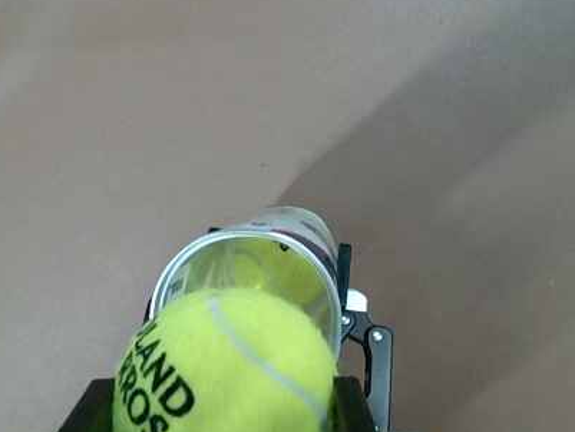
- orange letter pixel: not in this picture
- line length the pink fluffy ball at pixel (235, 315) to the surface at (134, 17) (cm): no pink fluffy ball in view
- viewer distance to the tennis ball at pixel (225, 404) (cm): 13
